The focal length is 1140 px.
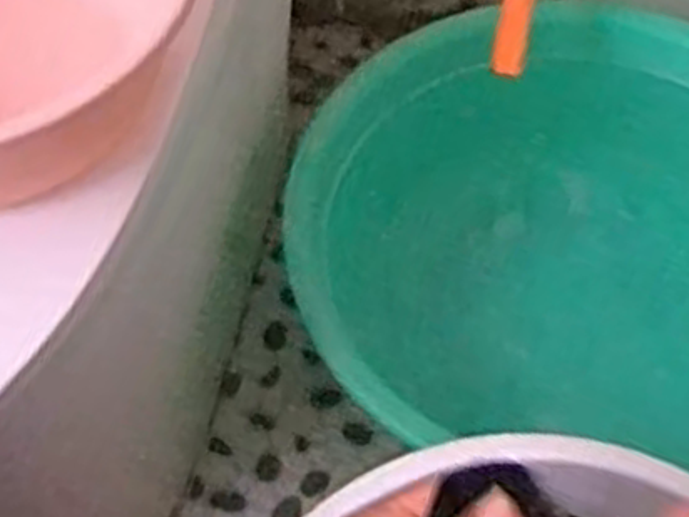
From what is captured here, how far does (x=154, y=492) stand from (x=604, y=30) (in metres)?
0.56

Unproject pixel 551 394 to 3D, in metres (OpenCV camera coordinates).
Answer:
(0.162, 0.106, 0.896)

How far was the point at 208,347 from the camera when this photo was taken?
102.2cm

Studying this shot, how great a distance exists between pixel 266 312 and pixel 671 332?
378 mm

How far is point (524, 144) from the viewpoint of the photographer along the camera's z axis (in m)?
0.98

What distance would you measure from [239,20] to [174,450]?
38.2 centimetres

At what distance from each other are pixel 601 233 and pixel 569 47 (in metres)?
0.17

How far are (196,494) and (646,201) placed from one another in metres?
0.47

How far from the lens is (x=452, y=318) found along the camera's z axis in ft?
3.06

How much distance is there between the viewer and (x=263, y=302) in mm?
1092

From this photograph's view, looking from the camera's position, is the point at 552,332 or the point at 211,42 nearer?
the point at 211,42

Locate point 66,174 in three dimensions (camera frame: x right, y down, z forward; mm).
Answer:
(-152, -46, 630)

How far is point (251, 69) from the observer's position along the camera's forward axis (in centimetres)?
93.3

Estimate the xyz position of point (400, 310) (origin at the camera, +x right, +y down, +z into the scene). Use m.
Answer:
(0.046, 0.042, 0.931)

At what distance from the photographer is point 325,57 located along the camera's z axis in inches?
49.23

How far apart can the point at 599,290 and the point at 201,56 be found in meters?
0.40

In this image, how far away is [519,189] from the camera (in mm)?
970

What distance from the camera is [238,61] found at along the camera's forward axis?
88.3 cm

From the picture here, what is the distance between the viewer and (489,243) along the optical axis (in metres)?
0.96
